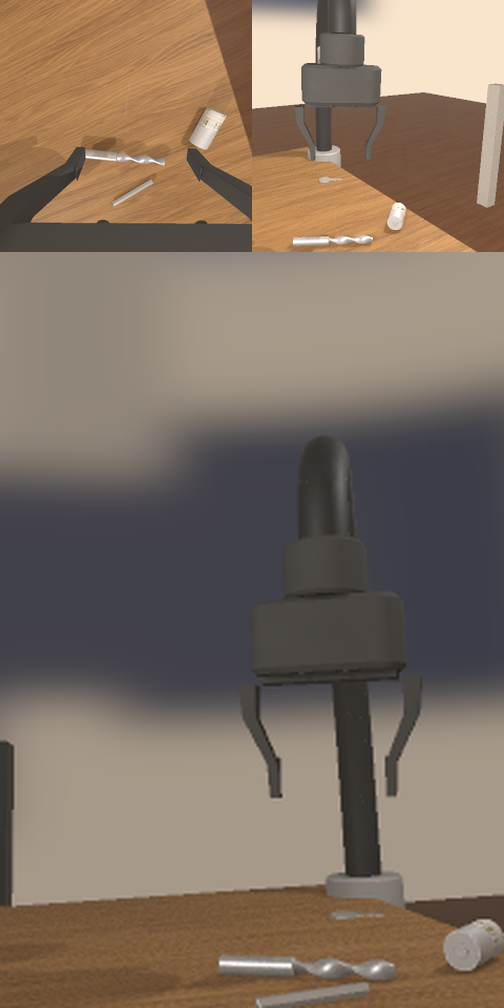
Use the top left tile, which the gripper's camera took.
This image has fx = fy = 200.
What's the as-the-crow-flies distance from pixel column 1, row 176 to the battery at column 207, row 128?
30.7 cm.
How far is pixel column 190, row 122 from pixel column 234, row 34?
73.8 cm.
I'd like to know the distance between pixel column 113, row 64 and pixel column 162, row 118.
9.5 cm.
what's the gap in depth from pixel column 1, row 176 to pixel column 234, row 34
50.5 cm.
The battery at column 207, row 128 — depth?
25.5 cm.
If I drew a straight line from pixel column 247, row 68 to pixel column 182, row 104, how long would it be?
76.4 cm.
